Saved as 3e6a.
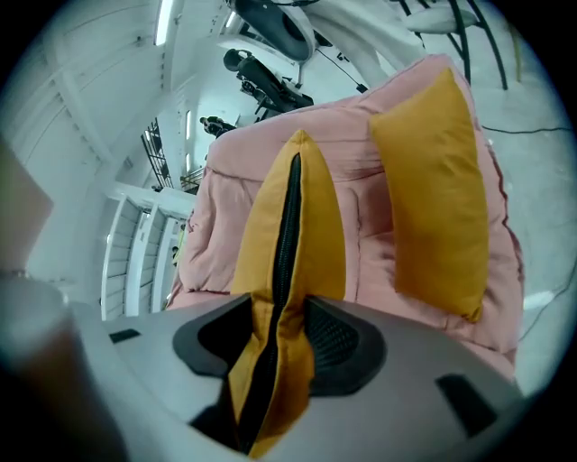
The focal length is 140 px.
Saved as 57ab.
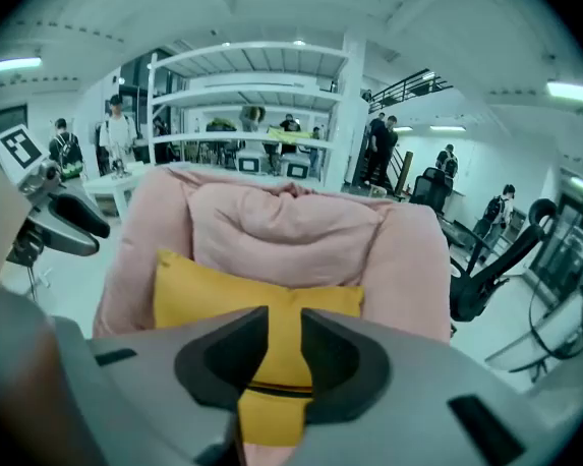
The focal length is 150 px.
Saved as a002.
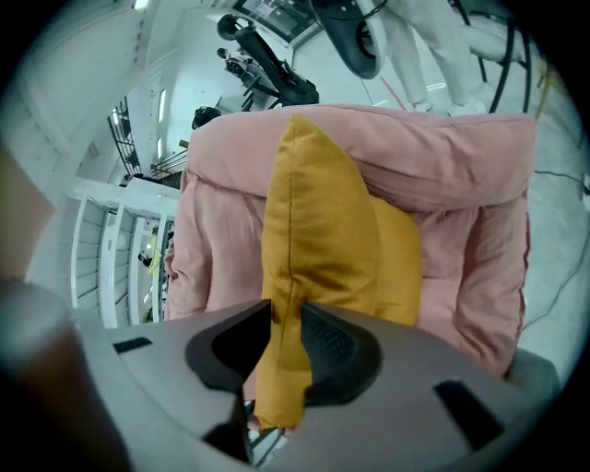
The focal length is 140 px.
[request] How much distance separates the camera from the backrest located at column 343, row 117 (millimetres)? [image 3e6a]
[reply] 237 mm.
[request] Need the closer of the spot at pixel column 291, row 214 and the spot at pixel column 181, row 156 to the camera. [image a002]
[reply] The spot at pixel column 291, row 214.
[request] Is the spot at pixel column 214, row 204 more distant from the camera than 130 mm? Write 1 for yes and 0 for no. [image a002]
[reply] 1
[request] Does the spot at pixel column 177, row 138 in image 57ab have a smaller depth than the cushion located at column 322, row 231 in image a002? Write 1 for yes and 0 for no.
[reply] 0
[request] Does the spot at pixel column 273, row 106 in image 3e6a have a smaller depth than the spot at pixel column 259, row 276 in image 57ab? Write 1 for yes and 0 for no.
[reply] 0
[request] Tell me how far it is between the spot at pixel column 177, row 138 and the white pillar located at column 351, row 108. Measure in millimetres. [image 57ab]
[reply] 1829 mm.
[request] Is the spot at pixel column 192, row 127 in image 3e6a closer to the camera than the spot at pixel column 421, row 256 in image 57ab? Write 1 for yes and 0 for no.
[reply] 0
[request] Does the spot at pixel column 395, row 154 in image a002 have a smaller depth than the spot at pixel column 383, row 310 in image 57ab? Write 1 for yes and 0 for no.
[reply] 1
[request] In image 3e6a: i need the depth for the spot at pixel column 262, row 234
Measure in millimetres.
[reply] 101 mm.
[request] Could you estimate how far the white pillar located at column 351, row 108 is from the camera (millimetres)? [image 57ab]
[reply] 1323 mm.
